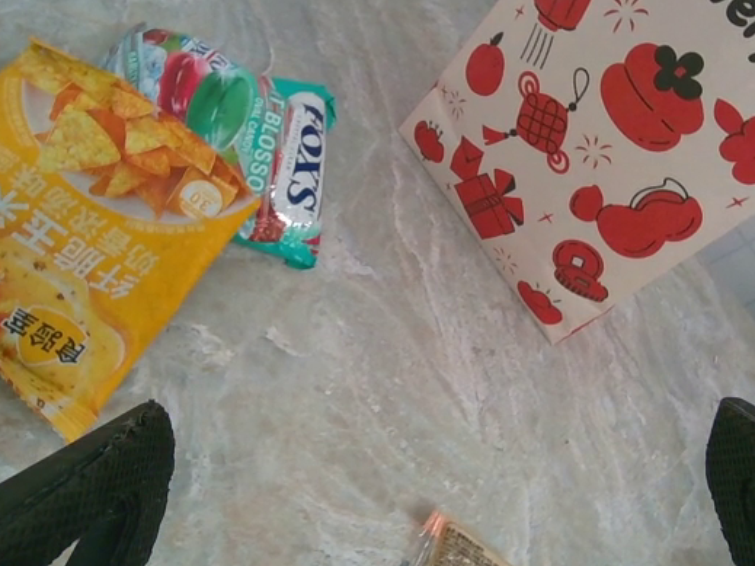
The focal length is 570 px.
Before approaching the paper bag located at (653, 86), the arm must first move 11.3 cm right and 0.5 cm up.
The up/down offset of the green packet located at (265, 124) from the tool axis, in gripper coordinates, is 2.3 cm down.
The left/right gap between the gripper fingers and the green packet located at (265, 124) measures 10.1 cm left.
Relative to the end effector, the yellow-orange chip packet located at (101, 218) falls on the left.
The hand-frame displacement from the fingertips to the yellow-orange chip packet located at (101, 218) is 15.9 cm left, 4.3 cm down and 17.0 cm forward.
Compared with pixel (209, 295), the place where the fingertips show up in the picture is lower.
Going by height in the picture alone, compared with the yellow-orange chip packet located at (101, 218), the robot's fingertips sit lower.
